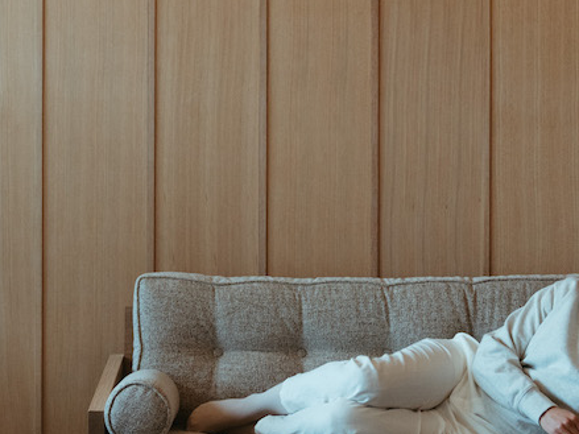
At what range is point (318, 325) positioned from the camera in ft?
10.2

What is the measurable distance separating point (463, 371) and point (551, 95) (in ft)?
3.24

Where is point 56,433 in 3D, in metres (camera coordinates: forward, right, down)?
(3.46, -0.73, 0.67)

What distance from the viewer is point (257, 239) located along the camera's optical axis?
3422 millimetres

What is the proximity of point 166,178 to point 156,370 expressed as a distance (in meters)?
0.70

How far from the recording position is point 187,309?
3100mm

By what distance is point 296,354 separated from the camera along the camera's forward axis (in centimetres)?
313

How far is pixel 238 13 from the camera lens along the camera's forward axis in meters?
3.37

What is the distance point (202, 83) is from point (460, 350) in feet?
3.72

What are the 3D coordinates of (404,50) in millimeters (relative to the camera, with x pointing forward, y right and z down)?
(3397, 360, -522)

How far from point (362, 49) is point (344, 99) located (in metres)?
0.17

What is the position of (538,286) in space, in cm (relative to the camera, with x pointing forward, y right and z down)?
(317, 71, 20)

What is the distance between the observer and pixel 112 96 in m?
3.38

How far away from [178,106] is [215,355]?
793 mm

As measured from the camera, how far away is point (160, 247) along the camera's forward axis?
11.2ft

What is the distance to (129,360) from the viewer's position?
3205mm

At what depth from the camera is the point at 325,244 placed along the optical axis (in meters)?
3.44

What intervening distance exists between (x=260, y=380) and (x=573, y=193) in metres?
1.17
